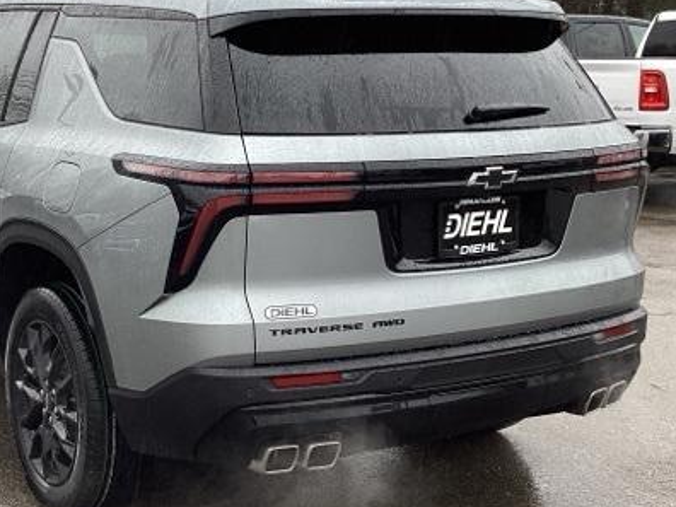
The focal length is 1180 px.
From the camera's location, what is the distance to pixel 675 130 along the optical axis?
39.5 feet

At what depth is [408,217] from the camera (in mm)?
3314

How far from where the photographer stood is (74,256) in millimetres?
3449

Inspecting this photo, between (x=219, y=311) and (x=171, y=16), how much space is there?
0.94m

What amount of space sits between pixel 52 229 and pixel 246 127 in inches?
31.4

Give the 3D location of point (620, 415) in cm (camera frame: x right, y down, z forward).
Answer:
(121, 70, 521)

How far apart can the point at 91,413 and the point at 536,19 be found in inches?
73.7

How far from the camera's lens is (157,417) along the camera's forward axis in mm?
3252

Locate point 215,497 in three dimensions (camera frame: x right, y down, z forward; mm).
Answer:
(-427, 851, 4090)

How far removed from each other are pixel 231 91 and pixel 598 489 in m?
2.11

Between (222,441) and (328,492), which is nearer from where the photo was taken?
(222,441)

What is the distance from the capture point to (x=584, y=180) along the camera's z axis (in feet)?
12.3

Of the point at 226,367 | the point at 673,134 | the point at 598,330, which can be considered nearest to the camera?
the point at 226,367

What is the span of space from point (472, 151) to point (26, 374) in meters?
1.67

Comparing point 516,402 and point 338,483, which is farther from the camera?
point 338,483

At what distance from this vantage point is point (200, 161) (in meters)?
3.11

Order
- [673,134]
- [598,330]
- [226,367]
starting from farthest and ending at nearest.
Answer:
[673,134], [598,330], [226,367]

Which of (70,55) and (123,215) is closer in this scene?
(123,215)

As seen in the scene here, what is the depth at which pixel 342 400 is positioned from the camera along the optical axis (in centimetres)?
318

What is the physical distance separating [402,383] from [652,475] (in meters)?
1.67

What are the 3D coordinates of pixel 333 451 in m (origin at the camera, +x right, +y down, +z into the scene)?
(-0.01, 0.54, 3.24)

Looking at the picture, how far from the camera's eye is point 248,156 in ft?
10.2

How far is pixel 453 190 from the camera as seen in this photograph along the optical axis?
337 centimetres
